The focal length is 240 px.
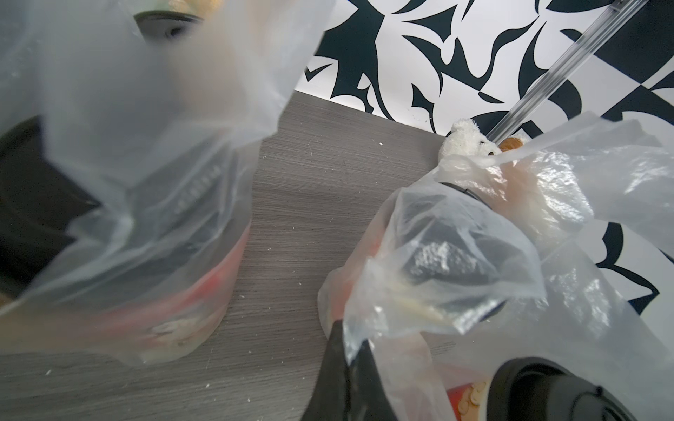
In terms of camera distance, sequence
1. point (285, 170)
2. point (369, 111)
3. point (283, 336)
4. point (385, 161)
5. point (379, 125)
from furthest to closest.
point (369, 111)
point (379, 125)
point (385, 161)
point (285, 170)
point (283, 336)

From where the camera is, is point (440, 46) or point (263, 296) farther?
point (440, 46)

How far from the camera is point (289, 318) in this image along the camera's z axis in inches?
9.86

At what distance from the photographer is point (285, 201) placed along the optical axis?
33.4 cm

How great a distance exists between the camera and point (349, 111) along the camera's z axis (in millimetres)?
563

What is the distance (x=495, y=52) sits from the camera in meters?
0.576

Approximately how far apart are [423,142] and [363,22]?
29.6 centimetres

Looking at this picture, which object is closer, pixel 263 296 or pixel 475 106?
pixel 263 296

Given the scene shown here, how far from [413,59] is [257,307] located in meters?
0.573

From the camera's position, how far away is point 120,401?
0.567 feet

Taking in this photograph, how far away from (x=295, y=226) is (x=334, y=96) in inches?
14.95

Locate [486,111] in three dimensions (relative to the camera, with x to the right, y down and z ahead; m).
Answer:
(0.424, -0.254, 0.701)

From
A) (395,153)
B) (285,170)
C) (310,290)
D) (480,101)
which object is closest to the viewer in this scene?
(310,290)

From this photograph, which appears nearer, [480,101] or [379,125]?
[379,125]

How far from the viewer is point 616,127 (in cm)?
12.1

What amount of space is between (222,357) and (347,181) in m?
0.284

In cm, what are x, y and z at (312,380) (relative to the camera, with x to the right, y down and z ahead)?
(-3.0, 16.2, 22.9)

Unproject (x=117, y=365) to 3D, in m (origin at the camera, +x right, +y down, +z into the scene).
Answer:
(-0.174, 0.118, 0.182)

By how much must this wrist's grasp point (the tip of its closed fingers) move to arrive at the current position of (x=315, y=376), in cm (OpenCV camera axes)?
(-2.8, 11.0, 13.6)

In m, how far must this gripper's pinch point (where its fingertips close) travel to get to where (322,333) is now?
0.182

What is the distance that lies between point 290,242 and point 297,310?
0.077 meters

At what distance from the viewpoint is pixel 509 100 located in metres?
0.688

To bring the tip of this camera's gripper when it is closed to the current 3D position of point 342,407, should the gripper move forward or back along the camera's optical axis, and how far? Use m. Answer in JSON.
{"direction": "back", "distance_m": 0.035}

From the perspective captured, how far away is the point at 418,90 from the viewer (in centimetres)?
61.0

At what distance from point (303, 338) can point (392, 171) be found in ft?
1.119

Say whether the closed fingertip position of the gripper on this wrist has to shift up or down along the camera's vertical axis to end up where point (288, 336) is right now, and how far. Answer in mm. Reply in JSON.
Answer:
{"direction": "down", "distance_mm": 78}

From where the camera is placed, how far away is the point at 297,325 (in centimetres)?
25.0
